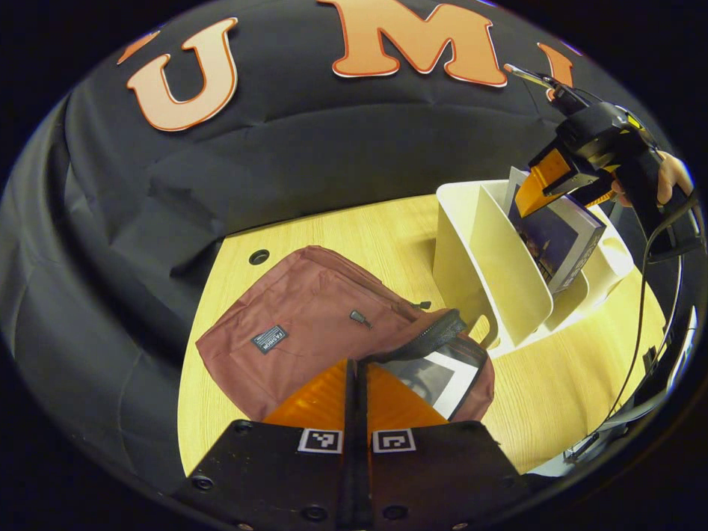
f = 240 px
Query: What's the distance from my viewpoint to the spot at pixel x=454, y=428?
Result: 6.3 centimeters
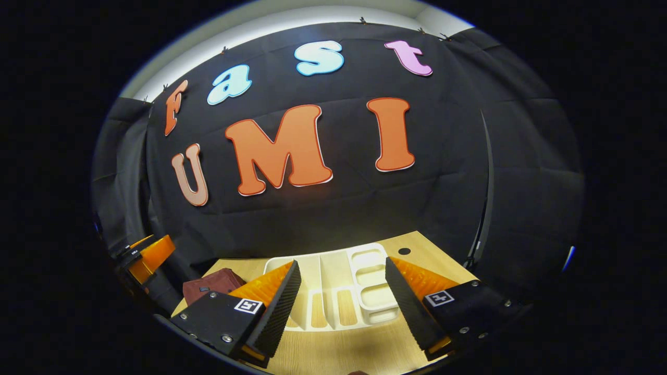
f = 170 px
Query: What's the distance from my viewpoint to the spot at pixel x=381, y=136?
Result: 56.0 centimeters
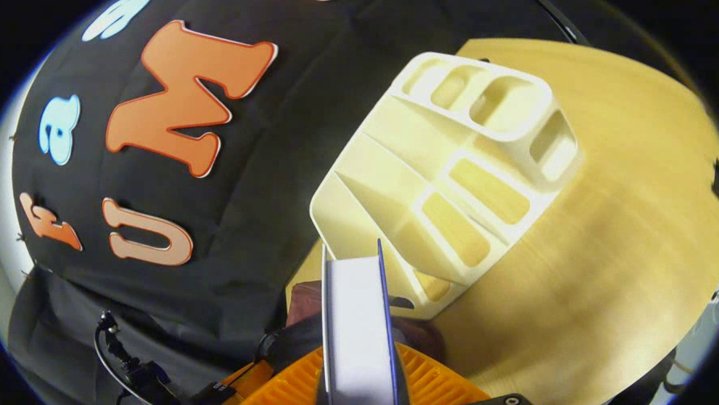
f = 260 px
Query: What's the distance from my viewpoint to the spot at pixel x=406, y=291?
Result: 37.7 centimeters
